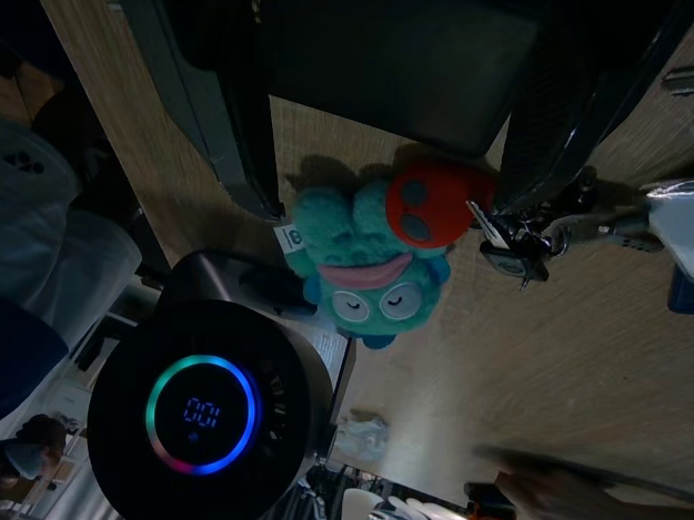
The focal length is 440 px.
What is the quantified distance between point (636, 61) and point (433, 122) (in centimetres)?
10.4

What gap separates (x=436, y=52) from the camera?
0.14 meters

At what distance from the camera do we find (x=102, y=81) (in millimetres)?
212

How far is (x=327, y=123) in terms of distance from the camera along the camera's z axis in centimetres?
18.6

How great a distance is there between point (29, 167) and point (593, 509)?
957 mm

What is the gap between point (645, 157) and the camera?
15.4 centimetres

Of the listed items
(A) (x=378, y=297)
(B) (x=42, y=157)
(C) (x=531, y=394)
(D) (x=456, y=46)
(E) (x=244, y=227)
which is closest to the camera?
(D) (x=456, y=46)

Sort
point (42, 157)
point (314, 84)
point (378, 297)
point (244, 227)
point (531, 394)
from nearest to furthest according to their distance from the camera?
point (314, 84) → point (378, 297) → point (244, 227) → point (531, 394) → point (42, 157)

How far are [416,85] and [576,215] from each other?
8.1 cm

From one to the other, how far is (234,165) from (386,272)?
0.14 metres

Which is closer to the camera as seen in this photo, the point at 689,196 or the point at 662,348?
the point at 689,196

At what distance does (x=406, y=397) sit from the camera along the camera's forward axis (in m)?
0.48

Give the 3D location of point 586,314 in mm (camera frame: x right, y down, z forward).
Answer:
(134, 31, 247)

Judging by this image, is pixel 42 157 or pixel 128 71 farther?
pixel 42 157

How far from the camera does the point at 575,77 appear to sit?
0.236 feet

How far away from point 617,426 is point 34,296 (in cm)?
85.5

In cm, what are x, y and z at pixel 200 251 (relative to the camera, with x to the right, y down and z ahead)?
(-10.6, -0.6, 32.4)

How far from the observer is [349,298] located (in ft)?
0.76

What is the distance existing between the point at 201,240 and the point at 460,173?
0.20 m

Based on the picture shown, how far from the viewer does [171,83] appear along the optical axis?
0.231 ft

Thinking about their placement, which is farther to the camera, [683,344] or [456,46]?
[683,344]

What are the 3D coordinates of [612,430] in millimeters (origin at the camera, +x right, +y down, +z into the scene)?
(231, 149, 381)

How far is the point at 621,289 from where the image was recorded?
219mm
